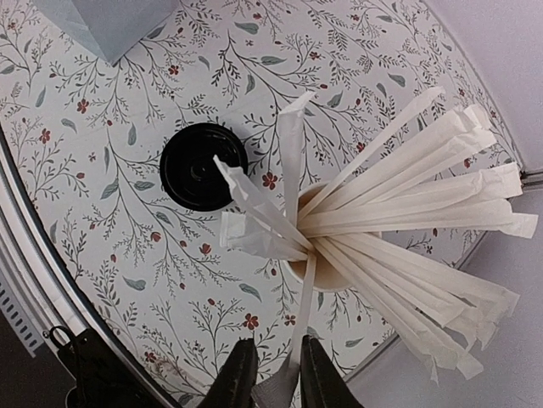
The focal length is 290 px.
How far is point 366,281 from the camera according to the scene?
0.579 ft

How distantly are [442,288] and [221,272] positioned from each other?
0.227m

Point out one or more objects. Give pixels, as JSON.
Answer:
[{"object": "paper-wrapped stirrer", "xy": [299, 324]}]

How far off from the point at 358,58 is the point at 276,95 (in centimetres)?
14.1

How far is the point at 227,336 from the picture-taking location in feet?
0.998

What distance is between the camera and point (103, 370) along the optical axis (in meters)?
0.268

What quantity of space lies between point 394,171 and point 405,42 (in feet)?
1.136

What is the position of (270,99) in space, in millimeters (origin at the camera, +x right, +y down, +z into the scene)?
(-3, -122, 333)

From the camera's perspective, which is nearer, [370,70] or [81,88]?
[81,88]

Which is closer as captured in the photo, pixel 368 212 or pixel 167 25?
pixel 368 212

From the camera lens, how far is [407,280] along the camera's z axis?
16.4 centimetres

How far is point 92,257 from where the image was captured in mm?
281

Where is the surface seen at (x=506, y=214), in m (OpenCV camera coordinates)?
(0.136, 0.007, 0.131)

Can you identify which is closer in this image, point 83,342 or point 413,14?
point 83,342

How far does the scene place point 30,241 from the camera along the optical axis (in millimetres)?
264

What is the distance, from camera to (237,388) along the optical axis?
6.3 cm

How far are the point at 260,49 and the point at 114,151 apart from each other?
8.65 inches

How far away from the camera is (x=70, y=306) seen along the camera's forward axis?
0.885ft
